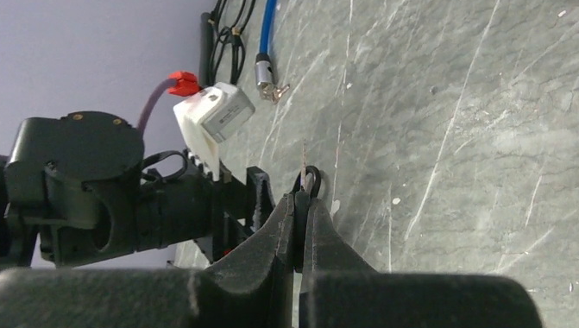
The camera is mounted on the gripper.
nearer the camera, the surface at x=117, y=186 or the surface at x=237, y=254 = The surface at x=237, y=254.
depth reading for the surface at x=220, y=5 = 0.824m.
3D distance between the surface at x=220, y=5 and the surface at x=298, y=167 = 0.541m.
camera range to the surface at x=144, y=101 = 0.806m.
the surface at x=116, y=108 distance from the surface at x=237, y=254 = 0.775m.
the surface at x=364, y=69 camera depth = 0.371m.
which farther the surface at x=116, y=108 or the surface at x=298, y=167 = The surface at x=116, y=108.
